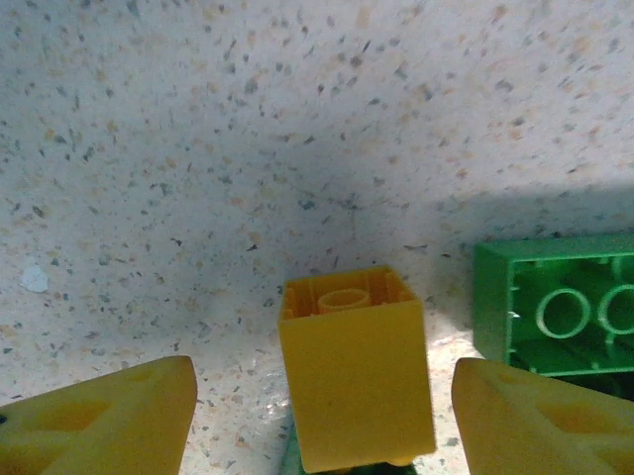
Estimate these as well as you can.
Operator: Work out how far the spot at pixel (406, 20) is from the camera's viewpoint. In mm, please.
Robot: The spot at pixel (406, 20) lies at roughly 102 mm from the camera.
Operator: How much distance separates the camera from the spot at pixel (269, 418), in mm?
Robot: From where the picture was taken, the spot at pixel (269, 418) is about 121 mm away.
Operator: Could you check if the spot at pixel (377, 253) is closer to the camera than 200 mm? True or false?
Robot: true
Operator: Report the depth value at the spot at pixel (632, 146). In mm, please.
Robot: Looking through the camera, the spot at pixel (632, 146) is about 110 mm away.
